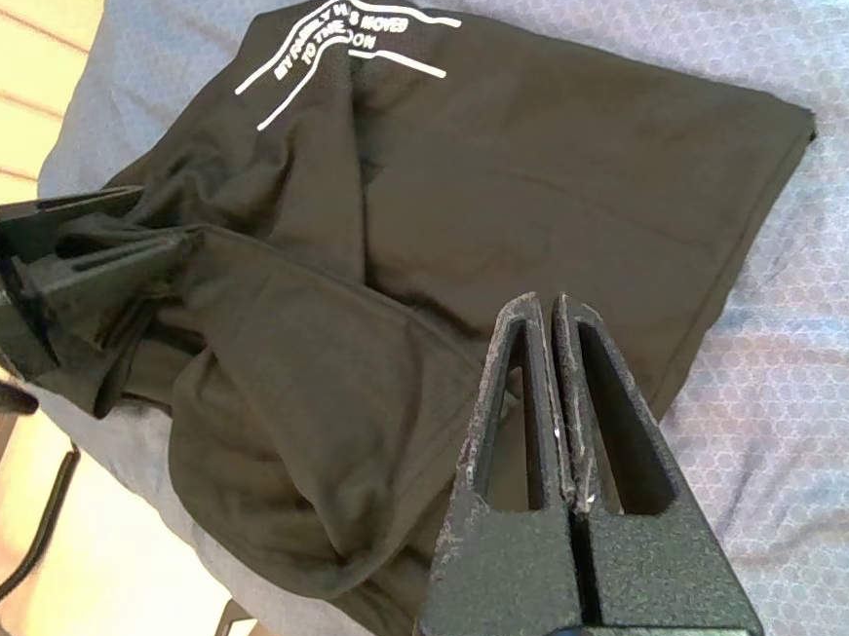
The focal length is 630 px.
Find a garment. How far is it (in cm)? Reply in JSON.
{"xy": [427, 162], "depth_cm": 32.8}
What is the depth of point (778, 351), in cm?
27.1
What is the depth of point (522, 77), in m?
0.31
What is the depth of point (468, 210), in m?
0.32
